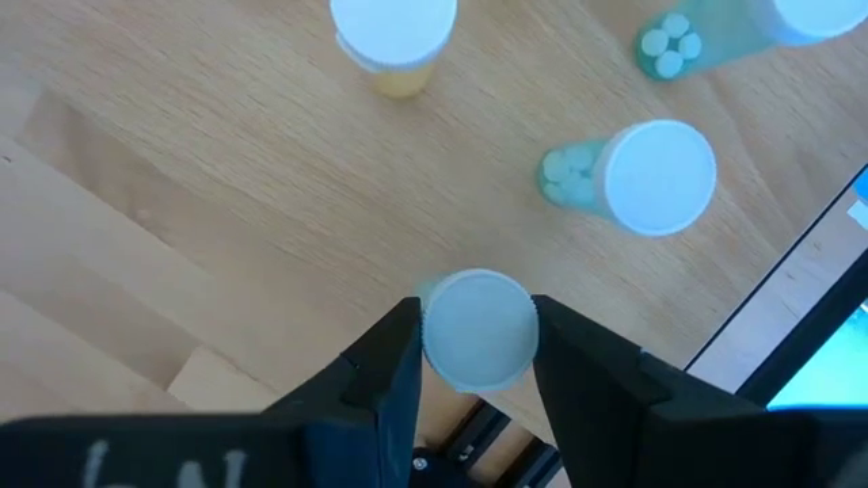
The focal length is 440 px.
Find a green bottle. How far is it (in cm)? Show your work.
Pixel: (475, 330)
Edges: (478, 268), (483, 392)
Apparent size = √((483 − 478)² + (392 − 268)²) = 124 px
Real size ≈ 2.7 cm
Distance from the camera = focal length × real size ÷ apparent size = 440 × 2.7 ÷ 124 = 9.6 cm
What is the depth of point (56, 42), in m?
0.143
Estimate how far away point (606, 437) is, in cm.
6.7
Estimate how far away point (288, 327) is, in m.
0.306
